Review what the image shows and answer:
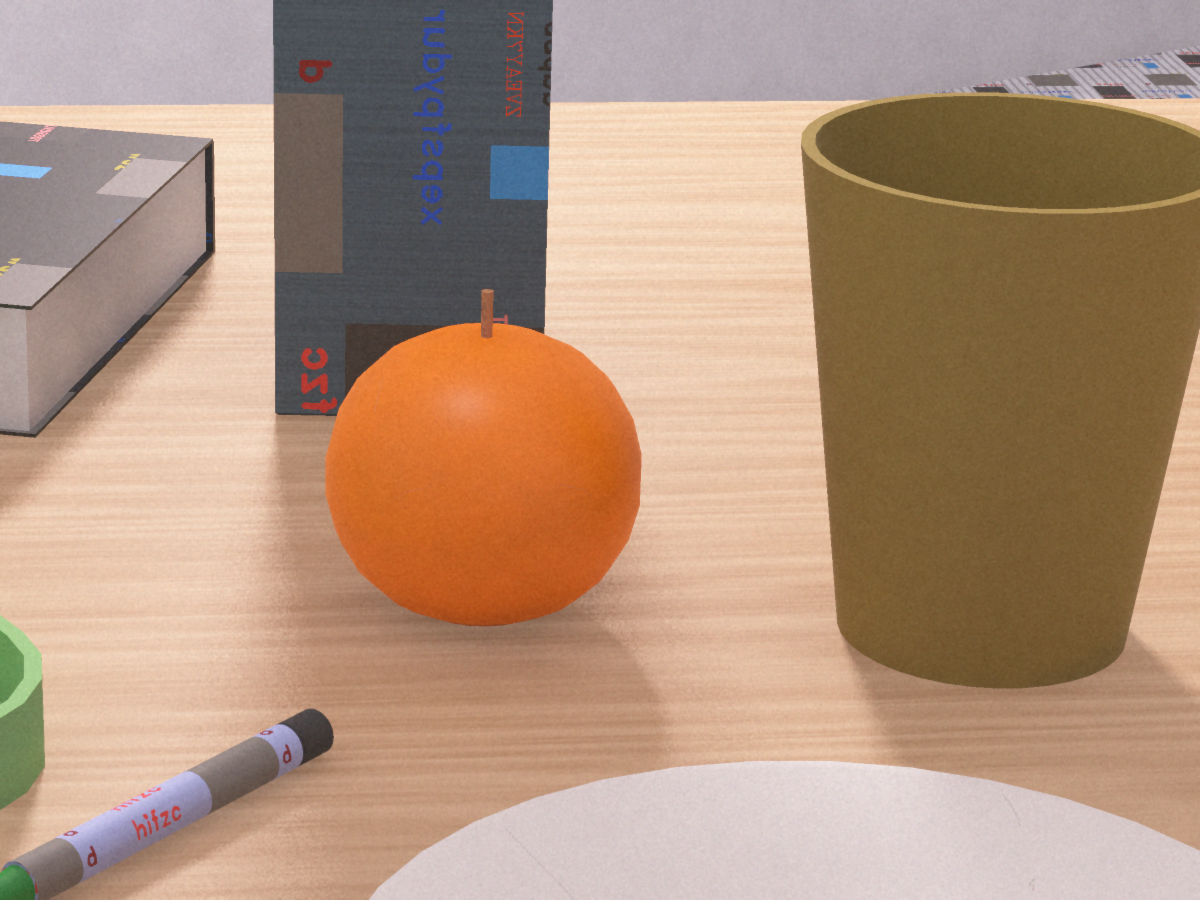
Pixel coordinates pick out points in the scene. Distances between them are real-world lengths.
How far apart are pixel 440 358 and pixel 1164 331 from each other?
0.150 metres

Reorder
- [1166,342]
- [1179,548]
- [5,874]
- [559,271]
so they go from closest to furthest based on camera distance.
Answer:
[5,874], [1166,342], [1179,548], [559,271]

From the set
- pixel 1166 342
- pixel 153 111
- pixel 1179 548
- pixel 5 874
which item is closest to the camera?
pixel 5 874

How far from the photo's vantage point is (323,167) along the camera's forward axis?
32.36 inches

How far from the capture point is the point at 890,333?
2.228ft

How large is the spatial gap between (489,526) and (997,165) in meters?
0.143

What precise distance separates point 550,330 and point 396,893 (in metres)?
0.353

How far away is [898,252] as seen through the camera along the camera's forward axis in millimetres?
670

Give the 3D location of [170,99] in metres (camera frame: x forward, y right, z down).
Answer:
(3.727, -0.475, -0.388)

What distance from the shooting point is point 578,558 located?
2.317 ft

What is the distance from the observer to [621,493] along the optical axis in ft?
2.331

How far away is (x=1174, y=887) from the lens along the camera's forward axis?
593 mm

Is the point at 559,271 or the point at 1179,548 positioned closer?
the point at 1179,548

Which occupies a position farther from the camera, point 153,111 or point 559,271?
point 153,111

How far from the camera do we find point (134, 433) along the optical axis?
2.725ft

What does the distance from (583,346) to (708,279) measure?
70mm

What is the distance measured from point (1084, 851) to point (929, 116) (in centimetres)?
19.5

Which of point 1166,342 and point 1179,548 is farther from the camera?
point 1179,548

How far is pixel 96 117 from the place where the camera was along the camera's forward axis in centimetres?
109.6

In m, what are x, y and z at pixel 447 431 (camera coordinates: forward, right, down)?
(0.695, -0.031, -0.004)

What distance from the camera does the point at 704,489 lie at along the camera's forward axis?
807 millimetres

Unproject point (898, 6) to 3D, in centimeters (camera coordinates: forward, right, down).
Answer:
(433.5, 38.4, -57.1)

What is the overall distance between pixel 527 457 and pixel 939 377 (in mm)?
87
